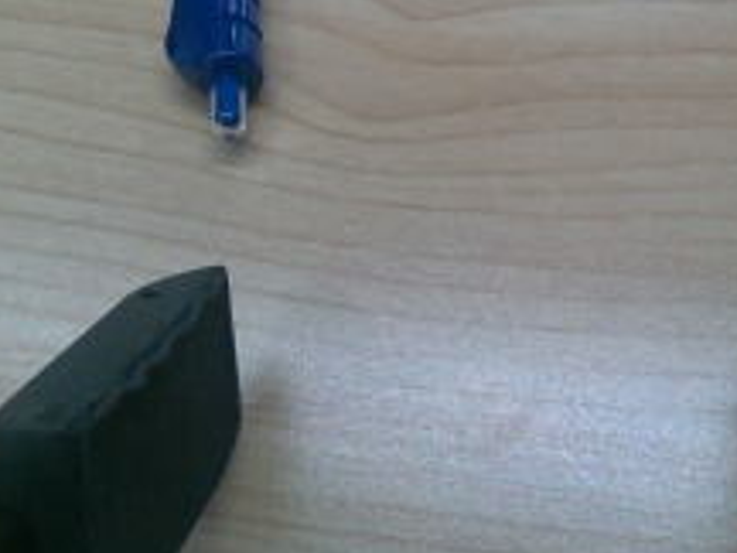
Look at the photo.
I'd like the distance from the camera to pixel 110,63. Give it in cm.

14.2 cm or so.

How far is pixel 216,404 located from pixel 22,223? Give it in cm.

Roughly 6.1 cm in a straight line.

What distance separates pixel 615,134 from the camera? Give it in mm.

The depth is 123 mm.

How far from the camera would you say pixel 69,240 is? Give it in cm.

The depth is 12.5 cm.

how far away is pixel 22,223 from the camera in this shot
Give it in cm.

Around 12.8 cm.

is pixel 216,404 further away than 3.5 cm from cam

Yes.

